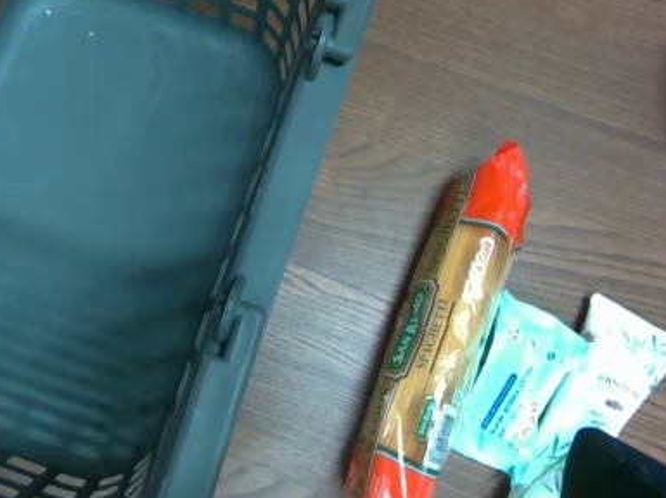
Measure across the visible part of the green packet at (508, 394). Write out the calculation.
Physical size ≈ 12.6 cm
Opposite edges: (475, 461), (549, 314)
Apparent size = √((549 − 475)² + (461 − 314)²) = 165 px
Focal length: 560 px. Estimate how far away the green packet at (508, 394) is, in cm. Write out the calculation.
Depth = focal length × physical size ÷ apparent size = 560 × 12.6 ÷ 165 = 42.8 cm
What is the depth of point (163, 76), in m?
0.452
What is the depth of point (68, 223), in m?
0.432
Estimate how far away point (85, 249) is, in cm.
42.9
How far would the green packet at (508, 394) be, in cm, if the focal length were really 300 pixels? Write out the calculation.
Depth = focal length × physical size ÷ apparent size = 300 × 12.6 ÷ 165 = 22.9 cm
